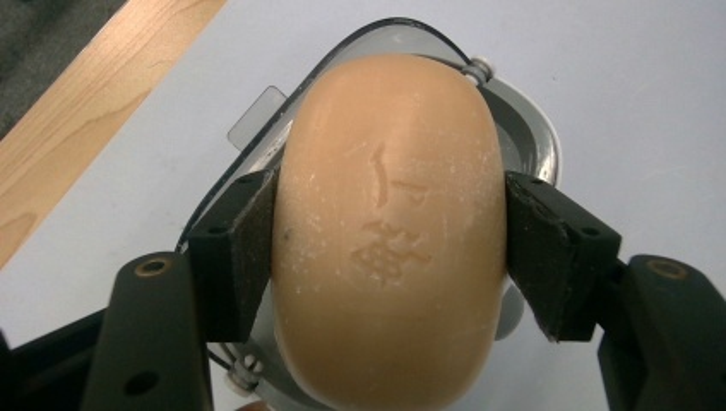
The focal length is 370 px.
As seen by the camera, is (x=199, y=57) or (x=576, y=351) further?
(x=199, y=57)

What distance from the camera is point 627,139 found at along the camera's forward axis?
0.557ft

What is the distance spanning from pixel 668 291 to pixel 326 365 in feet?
0.221

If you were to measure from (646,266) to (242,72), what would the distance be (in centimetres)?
17.7

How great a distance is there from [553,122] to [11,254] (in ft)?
0.895

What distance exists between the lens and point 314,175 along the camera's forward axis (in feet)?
0.286

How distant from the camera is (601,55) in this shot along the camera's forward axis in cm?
17.8

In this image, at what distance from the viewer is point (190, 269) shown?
72 mm

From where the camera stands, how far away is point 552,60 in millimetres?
179

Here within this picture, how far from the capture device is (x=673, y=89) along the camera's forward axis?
6.81 inches

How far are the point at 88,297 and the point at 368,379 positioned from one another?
5.79 inches

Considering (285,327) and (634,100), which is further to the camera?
(634,100)

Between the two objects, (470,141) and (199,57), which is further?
(199,57)

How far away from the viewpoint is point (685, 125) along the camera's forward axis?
0.557 feet

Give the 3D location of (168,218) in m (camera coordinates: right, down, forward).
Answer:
(-0.089, 0.006, 0.169)

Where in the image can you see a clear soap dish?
[526, 142]

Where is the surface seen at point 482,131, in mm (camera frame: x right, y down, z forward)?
(30, -19, 95)

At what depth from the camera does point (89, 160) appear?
0.193 m
